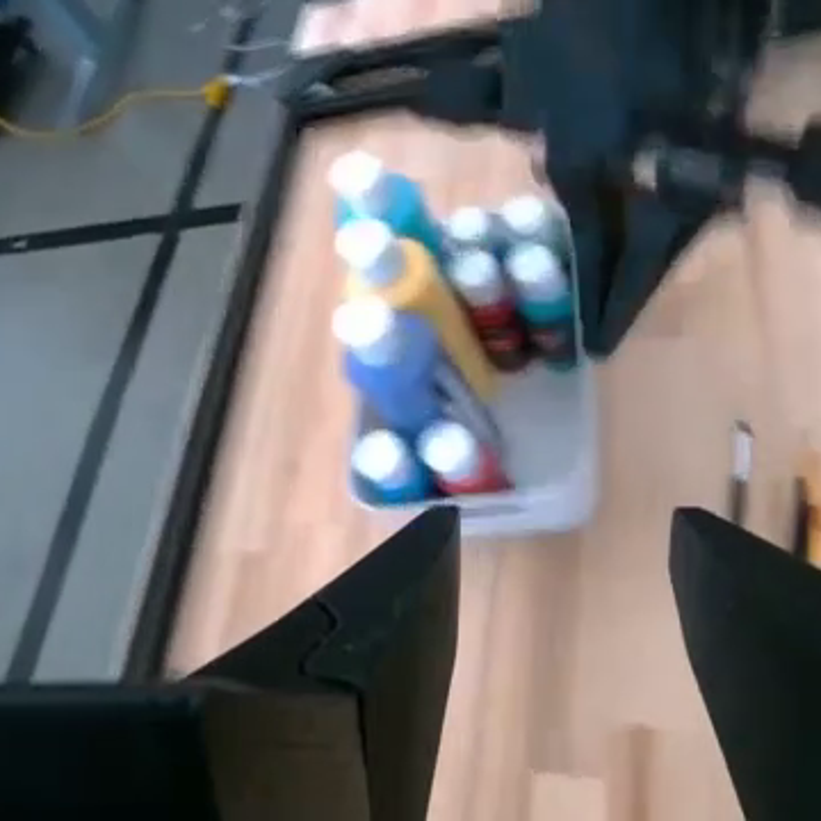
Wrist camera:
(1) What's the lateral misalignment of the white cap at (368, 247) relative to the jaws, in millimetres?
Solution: left by 80mm
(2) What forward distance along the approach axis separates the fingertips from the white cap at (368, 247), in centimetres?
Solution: 28.4cm
